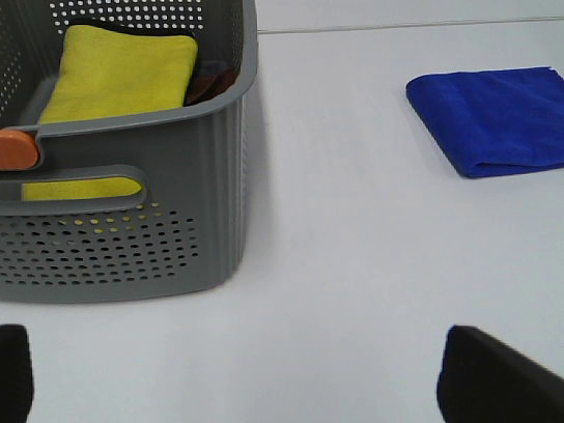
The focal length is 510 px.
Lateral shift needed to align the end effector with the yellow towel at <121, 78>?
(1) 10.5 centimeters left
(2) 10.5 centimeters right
1
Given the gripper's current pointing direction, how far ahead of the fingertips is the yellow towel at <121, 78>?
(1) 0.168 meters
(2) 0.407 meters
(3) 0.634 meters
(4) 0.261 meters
2
